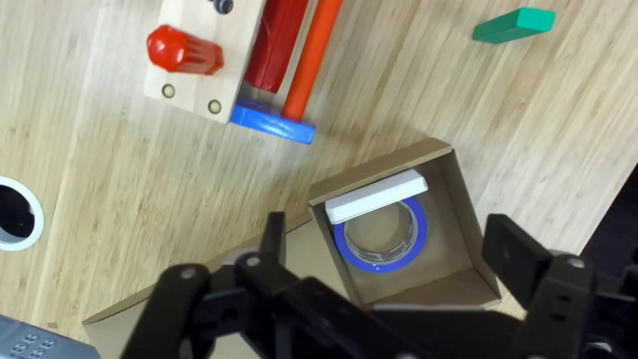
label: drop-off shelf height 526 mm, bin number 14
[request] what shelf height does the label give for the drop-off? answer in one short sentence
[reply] the label gives a shelf height of 526 mm.
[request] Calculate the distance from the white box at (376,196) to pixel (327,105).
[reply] about 13.1 centimeters
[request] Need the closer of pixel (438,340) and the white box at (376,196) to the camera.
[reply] pixel (438,340)
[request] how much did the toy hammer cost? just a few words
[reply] can't tell from a photo
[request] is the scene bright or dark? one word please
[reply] bright
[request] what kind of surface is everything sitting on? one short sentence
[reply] it's all on a light wood-grain surface.
